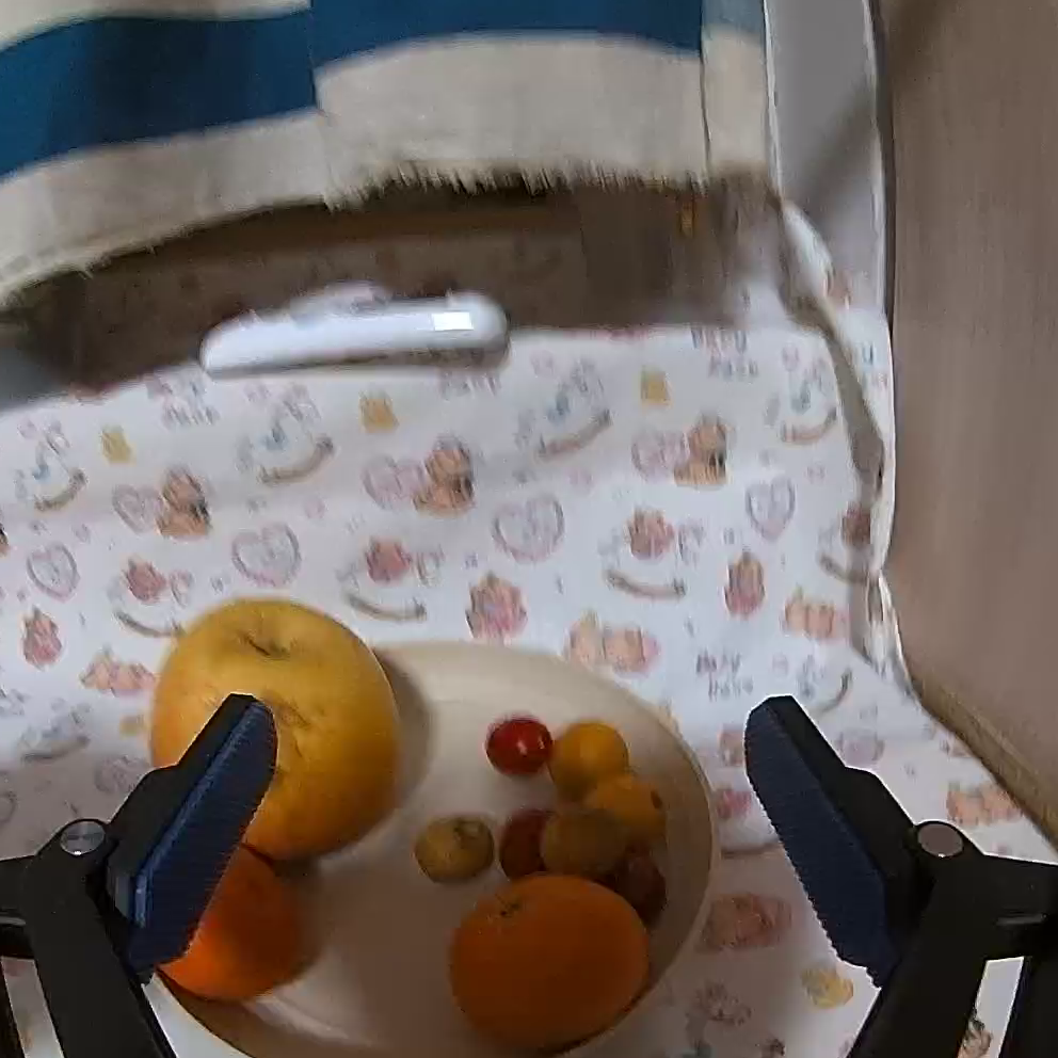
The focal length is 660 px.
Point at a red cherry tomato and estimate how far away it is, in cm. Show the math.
Location: (521, 747)
Opposite edges: (485, 747), (551, 747)
Span in pixels = 551 - 485 = 66 px
Real span ≈ 2.4 cm
Distance = focal length · real span / span in pixels = 660 · 2.4 / 66 = 24.0 cm
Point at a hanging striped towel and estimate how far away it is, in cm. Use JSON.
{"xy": [172, 37], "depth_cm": 20.7}
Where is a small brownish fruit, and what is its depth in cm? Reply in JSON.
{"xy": [454, 848], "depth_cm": 18.1}
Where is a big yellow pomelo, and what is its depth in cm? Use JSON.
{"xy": [310, 709], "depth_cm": 17.5}
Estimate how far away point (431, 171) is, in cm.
20.5
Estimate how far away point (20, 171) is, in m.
0.17
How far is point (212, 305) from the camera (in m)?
0.36
